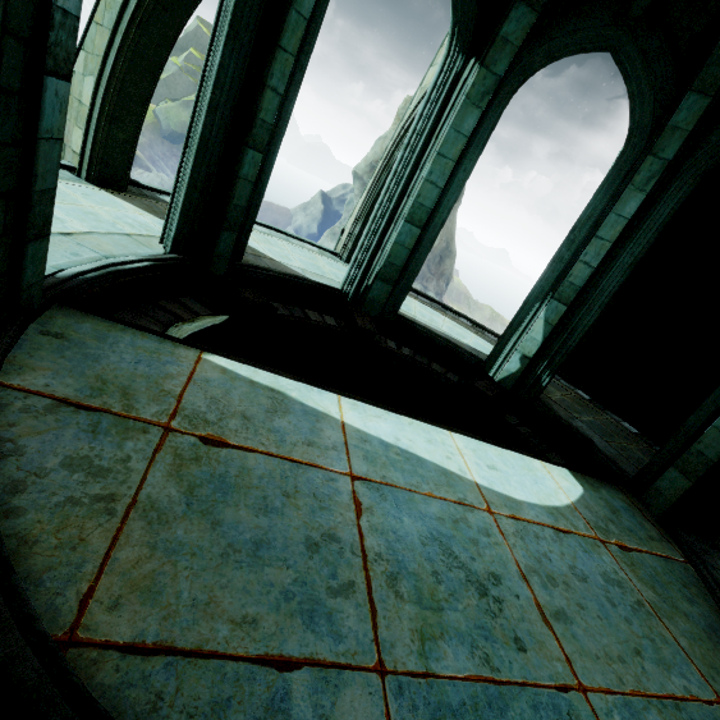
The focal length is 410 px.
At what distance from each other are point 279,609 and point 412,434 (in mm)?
2831

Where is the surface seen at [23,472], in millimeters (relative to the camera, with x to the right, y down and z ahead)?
(-1996, 671, 2445)

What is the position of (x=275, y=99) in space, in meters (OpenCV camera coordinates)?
(-1.14, -3.54, 5.67)

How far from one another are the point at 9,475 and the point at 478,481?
4152 millimetres

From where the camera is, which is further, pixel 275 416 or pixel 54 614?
pixel 275 416

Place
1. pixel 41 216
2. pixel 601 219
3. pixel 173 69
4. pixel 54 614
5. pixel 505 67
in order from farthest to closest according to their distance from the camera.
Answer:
pixel 173 69
pixel 601 219
pixel 505 67
pixel 41 216
pixel 54 614

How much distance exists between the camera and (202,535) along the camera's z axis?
8.49 feet

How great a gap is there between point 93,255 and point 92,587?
440 centimetres

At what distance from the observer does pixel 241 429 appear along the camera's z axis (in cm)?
364

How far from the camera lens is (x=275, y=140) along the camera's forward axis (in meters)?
6.32

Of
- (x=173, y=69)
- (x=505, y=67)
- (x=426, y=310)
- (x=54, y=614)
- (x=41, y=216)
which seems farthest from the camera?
(x=173, y=69)

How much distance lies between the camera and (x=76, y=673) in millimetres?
1705

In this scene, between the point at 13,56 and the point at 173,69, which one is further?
the point at 173,69

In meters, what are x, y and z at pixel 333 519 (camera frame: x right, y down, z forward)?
(-0.21, 1.25, 3.18)

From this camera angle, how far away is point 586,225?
744 cm

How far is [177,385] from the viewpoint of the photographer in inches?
149

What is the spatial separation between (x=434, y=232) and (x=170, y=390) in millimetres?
6113

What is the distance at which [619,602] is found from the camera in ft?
12.6

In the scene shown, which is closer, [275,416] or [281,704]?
[281,704]

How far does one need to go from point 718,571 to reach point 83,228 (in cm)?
965

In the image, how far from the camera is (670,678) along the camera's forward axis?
3.27 m

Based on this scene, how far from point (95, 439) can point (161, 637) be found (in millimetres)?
1470

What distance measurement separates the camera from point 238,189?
6.03 meters
